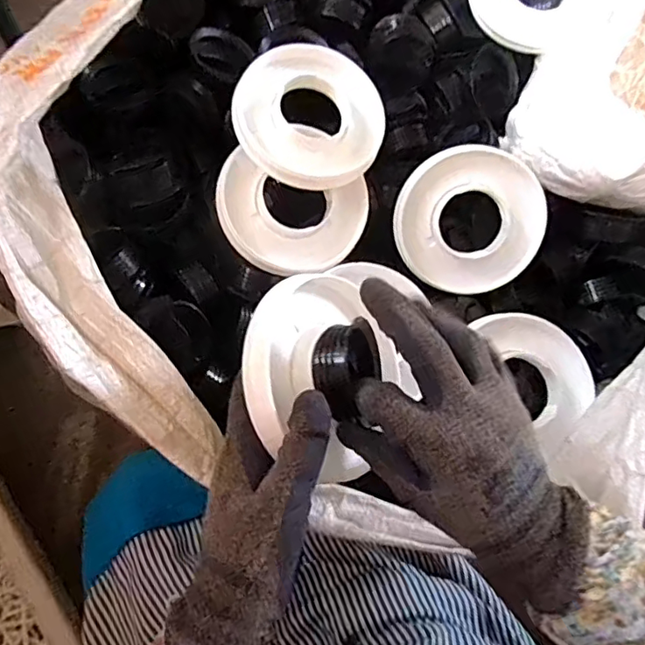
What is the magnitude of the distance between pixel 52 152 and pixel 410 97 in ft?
1.083

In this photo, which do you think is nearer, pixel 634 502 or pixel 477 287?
pixel 634 502

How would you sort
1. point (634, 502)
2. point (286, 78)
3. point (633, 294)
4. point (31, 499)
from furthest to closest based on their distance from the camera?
point (31, 499), point (633, 294), point (286, 78), point (634, 502)

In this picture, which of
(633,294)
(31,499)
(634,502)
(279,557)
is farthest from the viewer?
(31,499)

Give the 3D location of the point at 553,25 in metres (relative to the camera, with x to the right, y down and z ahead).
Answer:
(0.219, -0.284, 0.540)

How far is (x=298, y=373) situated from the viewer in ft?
1.128

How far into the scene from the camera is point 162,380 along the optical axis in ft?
1.298

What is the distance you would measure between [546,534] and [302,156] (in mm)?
333

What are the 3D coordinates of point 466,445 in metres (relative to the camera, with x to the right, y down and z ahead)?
(0.073, 0.063, 0.297)

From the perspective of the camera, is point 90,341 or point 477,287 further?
point 477,287

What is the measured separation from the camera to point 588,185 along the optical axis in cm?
50.9

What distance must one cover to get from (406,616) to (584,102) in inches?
18.48

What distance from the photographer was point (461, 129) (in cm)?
53.4

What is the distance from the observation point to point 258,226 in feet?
1.547

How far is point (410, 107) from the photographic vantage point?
531mm

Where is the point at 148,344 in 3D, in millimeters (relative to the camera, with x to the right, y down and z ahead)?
(-127, 16, 400)

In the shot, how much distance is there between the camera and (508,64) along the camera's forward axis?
0.560 m

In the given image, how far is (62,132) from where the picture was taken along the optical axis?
456mm

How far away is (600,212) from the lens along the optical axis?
527 mm

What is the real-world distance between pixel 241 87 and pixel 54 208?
188 mm

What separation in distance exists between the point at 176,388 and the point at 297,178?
0.202m

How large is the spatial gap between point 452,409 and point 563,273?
0.289 meters
